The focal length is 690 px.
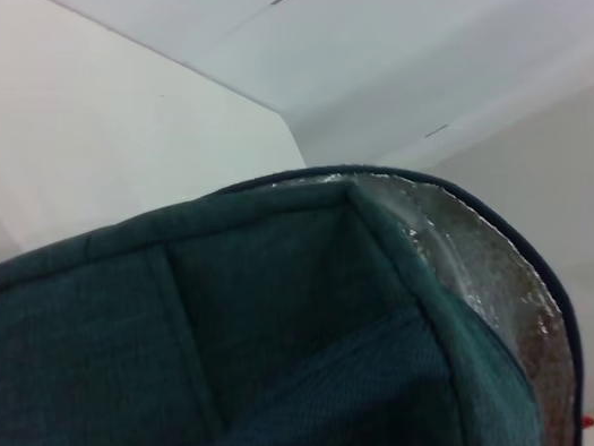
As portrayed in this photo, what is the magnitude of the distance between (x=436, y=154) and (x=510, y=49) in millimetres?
394

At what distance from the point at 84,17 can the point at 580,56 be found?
31.91 inches

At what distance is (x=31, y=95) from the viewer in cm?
38.3

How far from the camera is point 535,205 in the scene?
1.289 metres

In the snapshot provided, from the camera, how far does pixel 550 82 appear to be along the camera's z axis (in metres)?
1.125

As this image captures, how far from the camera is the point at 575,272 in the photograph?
1.282 metres

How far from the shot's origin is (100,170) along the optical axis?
409mm

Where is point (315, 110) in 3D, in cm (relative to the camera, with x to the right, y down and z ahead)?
(2.2, -13.8, 84.7)

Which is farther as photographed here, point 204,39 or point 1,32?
point 204,39

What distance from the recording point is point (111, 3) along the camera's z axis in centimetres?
48.5

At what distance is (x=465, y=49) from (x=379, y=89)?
0.363 ft

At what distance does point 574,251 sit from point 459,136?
0.304 meters

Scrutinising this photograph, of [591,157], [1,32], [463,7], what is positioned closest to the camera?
[1,32]

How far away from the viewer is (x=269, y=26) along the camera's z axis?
1.985ft

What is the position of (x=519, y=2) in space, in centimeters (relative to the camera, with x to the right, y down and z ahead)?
(24.2, -24.0, 77.0)

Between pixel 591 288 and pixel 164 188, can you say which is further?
pixel 591 288

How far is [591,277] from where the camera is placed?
50.19 inches

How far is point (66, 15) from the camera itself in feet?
1.528

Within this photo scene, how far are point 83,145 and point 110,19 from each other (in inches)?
5.48

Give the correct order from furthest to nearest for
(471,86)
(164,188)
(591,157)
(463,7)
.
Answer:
(591,157)
(471,86)
(463,7)
(164,188)

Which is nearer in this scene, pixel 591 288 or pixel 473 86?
pixel 473 86

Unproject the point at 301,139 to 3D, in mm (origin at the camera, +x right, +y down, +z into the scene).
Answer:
(6, -112, 929)

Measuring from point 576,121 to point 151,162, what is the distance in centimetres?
100.0
